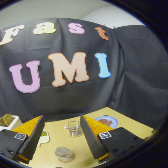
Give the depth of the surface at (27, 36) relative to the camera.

42.4 cm

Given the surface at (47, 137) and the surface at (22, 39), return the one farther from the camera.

The surface at (22, 39)

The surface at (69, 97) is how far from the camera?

67.8 cm

